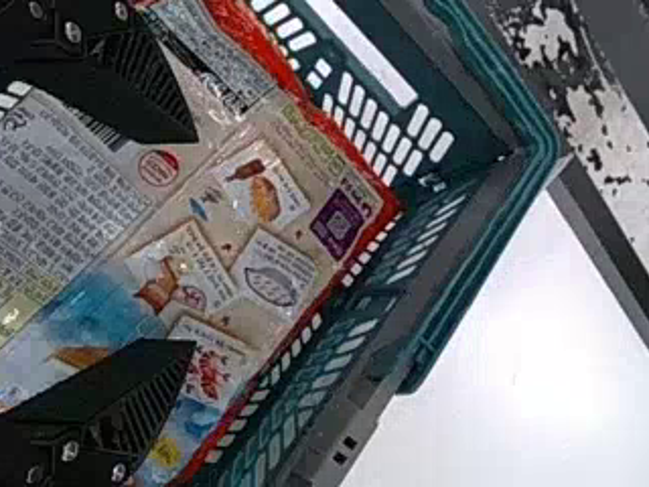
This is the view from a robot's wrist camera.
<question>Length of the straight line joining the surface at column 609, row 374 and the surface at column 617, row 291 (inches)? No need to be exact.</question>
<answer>52 inches</answer>
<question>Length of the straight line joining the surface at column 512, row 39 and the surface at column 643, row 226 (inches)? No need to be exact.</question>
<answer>33 inches</answer>
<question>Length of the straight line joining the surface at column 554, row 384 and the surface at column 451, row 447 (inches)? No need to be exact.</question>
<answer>5 inches</answer>
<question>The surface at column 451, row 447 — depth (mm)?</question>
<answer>327 millimetres</answer>
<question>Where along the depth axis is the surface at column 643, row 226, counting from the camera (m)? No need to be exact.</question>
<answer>1.55 metres</answer>
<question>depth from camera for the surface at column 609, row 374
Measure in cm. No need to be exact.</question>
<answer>39 centimetres</answer>
